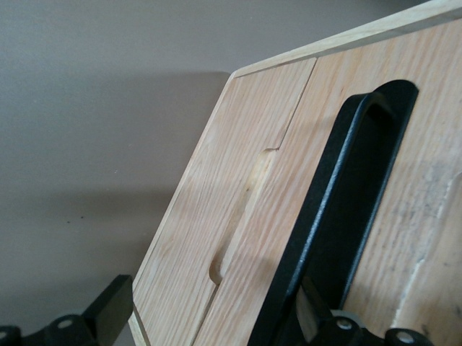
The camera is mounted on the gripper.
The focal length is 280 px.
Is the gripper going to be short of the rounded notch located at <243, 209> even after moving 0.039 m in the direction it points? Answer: Yes
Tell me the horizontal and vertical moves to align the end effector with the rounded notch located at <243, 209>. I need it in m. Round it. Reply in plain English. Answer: To center the rounded notch located at <243, 209> on the tool axis, the gripper moves 0.02 m right and 0.01 m up.
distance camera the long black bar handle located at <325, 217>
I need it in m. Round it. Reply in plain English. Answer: By my estimate, the long black bar handle located at <325, 217> is 0.13 m from the camera.
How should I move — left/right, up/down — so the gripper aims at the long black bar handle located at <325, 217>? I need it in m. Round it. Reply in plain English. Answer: To point right at the long black bar handle located at <325, 217>, I need to shift 0.06 m right and 0.04 m up.
